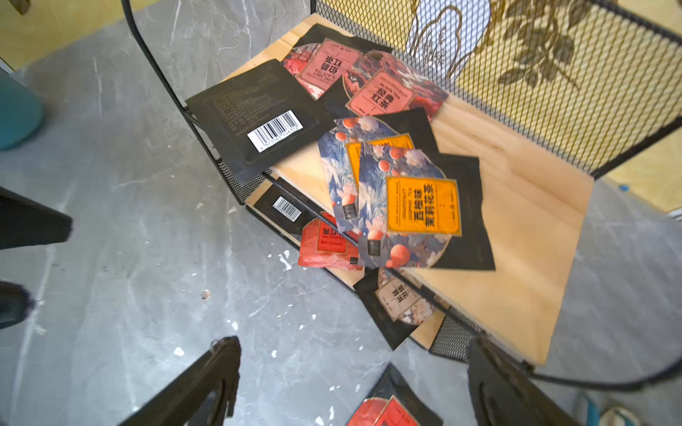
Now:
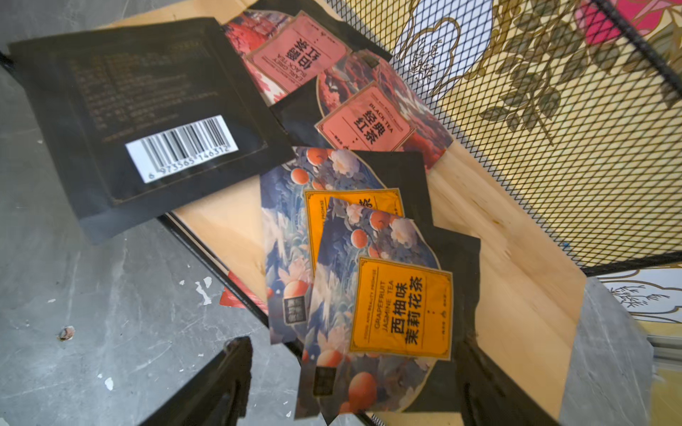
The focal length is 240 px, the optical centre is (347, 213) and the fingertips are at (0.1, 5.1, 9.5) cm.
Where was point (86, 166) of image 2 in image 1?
[232, 148]
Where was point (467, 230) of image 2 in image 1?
[468, 154]
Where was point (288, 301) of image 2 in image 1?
[345, 207]
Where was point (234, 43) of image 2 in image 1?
[289, 70]
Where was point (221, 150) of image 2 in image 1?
[294, 129]
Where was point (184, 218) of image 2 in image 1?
[279, 170]
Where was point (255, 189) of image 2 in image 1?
[315, 148]
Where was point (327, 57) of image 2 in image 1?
[347, 62]
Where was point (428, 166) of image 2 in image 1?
[430, 116]
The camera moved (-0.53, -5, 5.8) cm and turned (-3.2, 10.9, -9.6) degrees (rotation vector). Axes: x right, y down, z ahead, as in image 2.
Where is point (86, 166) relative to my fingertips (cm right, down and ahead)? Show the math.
Same point in image 1: (232, 148)
Lens distortion: small
With the camera's turn undone = (232, 148) rotated by (3.2, -10.9, 9.6) degrees = (183, 100)
Shift in x = 183 - 86 = 97 px
Pixels from centre = 183 - 347 = -164 px
Depth = (focal length × move right - pixels from centre × move ahead) / shift = (240 × (-0.53) - (-164) × 5.8) / 97 = (-127.2 - (-951.2)) / 97 = 824 / 97 = 8.5 cm
Right of the camera = (x - centre x) × depth / focal length = (86 - 347) × 8.5 / 240 = -9.2 cm
Down from the camera = (y - centre y) × depth / focal length = (166 - 213) × 8.5 / 240 = -1.7 cm
From the fingertips = (right, down, depth) - fingertips = (-9.2, -1.7, 8.5) - (0.1, 5.1, 9.5) = (-9.3, -6.8, -1.0) cm
Would the fingertips close on that exact spot? no
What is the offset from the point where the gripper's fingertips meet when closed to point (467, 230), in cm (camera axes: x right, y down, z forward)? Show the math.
Same point in image 1: (468, 154)
Lens distortion: small, but non-square pixels can throw off triangulation
Depth ≈ 14.3 cm
Right of the camera = (x - centre x) × depth / focal length = (467 - 347) × 14.3 / 240 = 7.2 cm
Down from the camera = (y - centre y) × depth / focal length = (230 - 213) × 14.3 / 240 = 1.0 cm
From the fingertips = (right, down, depth) - fingertips = (7.2, 1.0, 14.3) - (0.1, 5.1, 9.5) = (7.1, -4.1, 4.8) cm
Would the fingertips close on that exact spot? no
